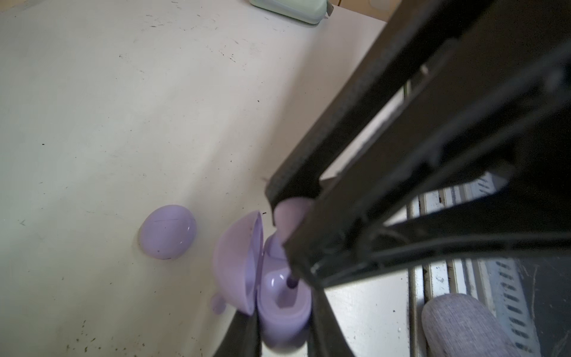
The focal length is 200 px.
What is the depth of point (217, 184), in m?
0.242
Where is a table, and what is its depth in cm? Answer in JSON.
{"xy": [124, 109], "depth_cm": 27.6}
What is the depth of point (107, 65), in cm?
31.0
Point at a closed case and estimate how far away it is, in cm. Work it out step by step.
Location: (168, 231)
Opposite edges: (149, 214), (185, 251)
Size in the image = sqrt((185 - 149)^2 + (251 - 214)^2) = 52 px
Real size ≈ 4.9 cm
Depth = focal length * real size / size in the image = 200 * 4.9 / 52 = 18.8 cm
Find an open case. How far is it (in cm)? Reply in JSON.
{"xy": [282, 312], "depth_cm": 6.9}
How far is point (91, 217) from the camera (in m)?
0.205
